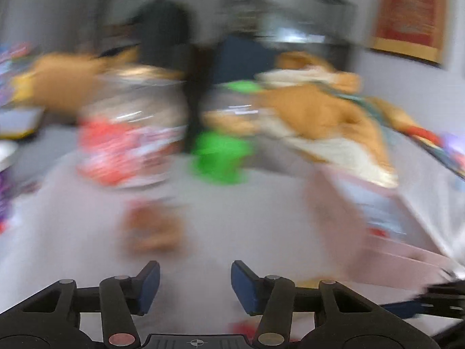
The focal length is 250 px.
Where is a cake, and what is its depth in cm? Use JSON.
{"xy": [155, 228], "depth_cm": 22.0}
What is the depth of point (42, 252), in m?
0.183
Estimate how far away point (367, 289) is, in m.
0.241
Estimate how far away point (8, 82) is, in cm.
197.5
